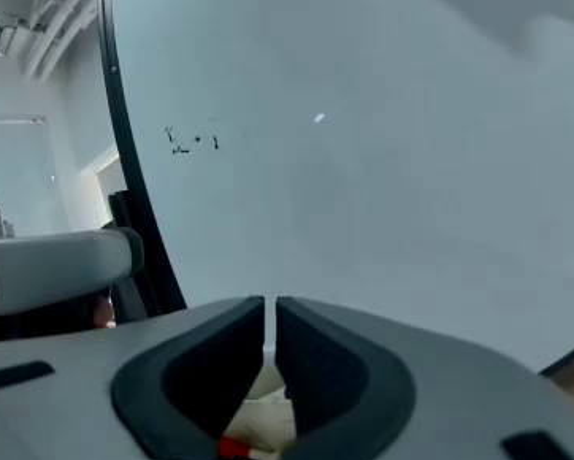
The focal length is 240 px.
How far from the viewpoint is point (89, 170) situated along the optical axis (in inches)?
71.95

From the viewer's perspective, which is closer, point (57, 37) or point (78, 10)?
point (78, 10)

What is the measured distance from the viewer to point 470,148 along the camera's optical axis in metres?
0.142

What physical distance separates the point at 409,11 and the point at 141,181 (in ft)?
0.829

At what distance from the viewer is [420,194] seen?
155 mm

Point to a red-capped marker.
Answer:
(232, 448)

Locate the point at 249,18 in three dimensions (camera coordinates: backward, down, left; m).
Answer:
(-0.136, -0.158, 0.025)

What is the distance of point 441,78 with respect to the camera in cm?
13.2

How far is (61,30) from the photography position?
105.1 centimetres

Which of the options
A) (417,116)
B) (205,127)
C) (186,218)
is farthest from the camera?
(186,218)

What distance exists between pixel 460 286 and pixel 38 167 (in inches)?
106.62

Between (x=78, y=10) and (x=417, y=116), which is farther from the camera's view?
(x=78, y=10)

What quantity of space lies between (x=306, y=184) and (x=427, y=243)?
9.6 centimetres

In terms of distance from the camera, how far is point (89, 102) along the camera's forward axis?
1.516 m

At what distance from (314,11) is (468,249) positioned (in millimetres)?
208

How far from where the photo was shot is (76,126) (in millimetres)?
1647

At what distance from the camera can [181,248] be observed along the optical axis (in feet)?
0.621

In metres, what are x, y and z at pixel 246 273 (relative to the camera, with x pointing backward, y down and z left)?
(-0.187, 0.034, 0.031)
